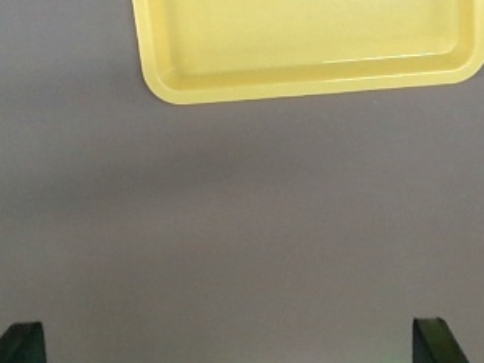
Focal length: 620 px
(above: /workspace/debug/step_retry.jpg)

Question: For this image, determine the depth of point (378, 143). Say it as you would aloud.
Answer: sixty-four centimetres

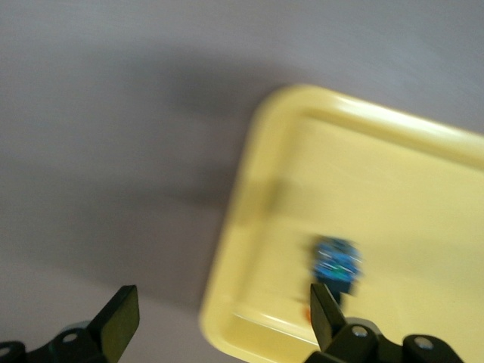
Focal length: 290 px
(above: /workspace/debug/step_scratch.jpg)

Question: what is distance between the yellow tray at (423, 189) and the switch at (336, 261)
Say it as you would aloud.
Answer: nine centimetres

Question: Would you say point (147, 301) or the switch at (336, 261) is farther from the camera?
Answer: point (147, 301)

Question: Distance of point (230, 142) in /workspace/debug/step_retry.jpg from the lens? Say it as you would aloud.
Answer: sixty-five centimetres

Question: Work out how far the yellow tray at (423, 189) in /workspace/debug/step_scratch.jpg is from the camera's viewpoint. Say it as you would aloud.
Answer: twenty-four centimetres

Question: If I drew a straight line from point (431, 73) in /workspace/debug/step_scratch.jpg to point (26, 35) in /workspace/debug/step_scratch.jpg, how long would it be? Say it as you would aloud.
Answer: thirty-three centimetres

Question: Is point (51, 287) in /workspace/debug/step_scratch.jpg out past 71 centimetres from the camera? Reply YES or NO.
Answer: NO

